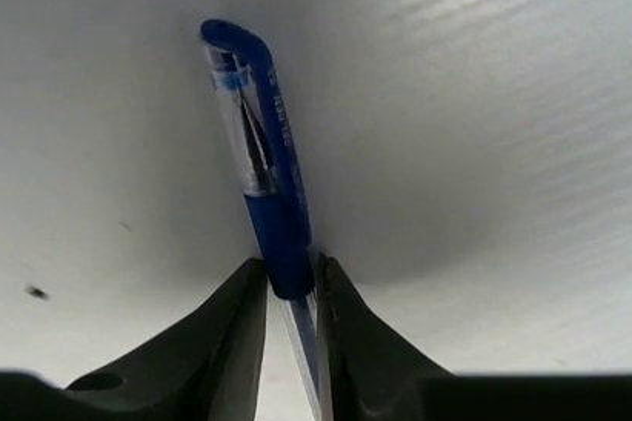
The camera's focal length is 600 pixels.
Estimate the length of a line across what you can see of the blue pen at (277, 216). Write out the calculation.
Real size: about 1.2 cm
Edge pixels: (253, 223), (306, 210)
Size in the image = sqrt((306 - 253)^2 + (223 - 210)^2) = 55 px
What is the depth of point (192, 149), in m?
0.132
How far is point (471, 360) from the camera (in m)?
0.166
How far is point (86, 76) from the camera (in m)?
0.123
